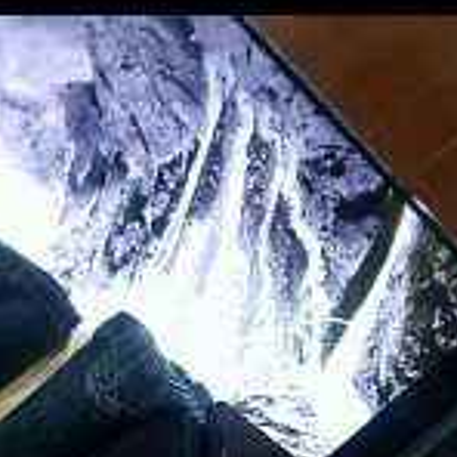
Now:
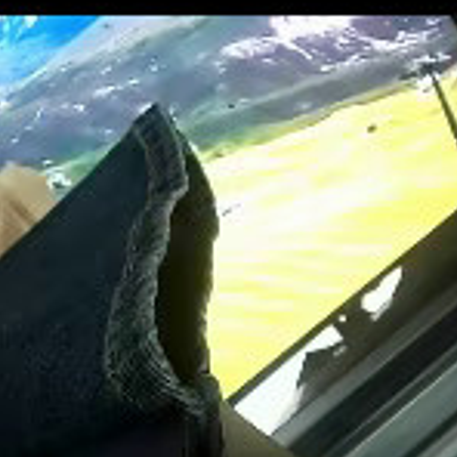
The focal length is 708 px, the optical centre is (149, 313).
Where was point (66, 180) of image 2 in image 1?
hidden
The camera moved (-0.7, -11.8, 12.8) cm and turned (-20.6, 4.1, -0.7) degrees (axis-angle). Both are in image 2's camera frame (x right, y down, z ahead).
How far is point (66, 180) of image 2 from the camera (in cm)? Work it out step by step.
In image 1: hidden, so can't triangulate
Depth by eye: about 48.9 cm
